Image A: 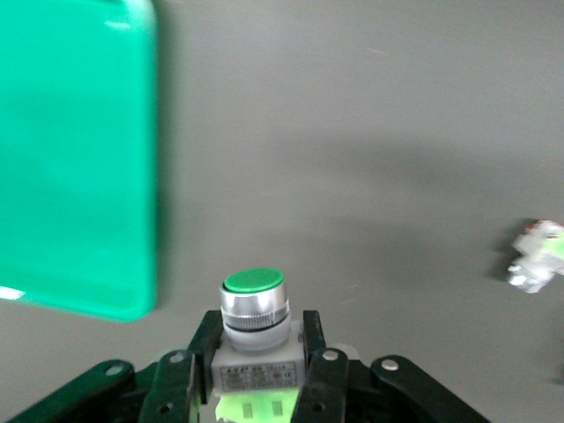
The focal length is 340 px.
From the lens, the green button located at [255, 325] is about 12.7 centimetres away.
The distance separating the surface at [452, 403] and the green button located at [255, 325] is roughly 6.7 centimetres.
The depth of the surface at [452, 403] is 9.2 centimetres.
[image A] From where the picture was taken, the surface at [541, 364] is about 36.6 centimetres away.
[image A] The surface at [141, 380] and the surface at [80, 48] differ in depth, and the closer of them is the surface at [141, 380].
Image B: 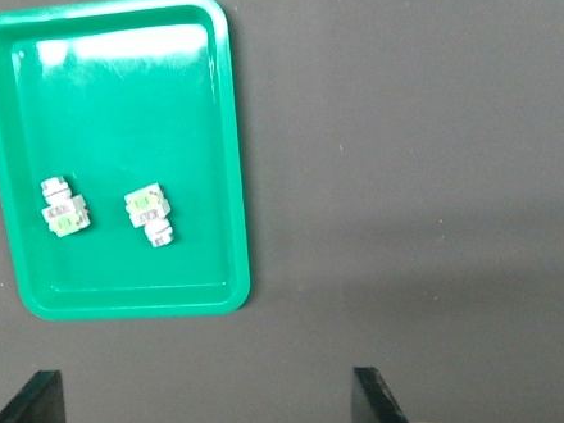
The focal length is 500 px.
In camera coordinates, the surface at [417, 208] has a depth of 53.7 centimetres.
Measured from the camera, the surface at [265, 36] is 50.1 centimetres away.
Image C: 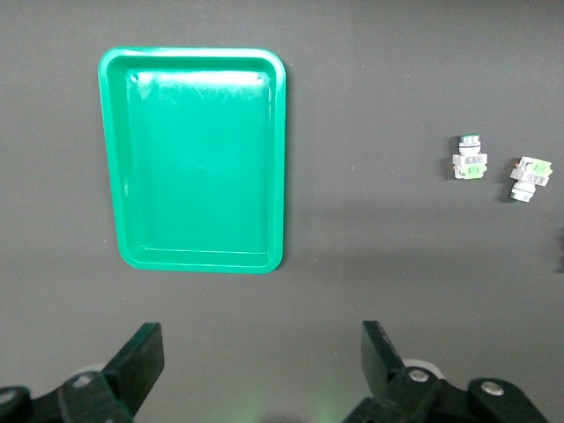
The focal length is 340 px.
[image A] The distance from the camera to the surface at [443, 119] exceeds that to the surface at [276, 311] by 15.1 centimetres.
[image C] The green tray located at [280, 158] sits 49.4 centimetres from the camera.
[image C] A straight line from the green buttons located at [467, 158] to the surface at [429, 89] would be 11.3 centimetres long.
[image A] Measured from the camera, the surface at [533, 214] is 30.2 centimetres away.
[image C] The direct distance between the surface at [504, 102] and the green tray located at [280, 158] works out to 33.2 centimetres.
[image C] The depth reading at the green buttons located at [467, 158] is 48.1 centimetres.
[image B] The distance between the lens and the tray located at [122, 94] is 51.4 centimetres.
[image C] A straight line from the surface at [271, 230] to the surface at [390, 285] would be 22.2 centimetres long.
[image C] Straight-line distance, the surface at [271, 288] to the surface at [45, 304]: 41.2 centimetres.
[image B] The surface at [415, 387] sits 58.4 centimetres from the camera.
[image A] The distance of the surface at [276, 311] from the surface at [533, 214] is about 28.6 centimetres.
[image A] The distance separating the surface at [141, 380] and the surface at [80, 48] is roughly 29.4 centimetres.
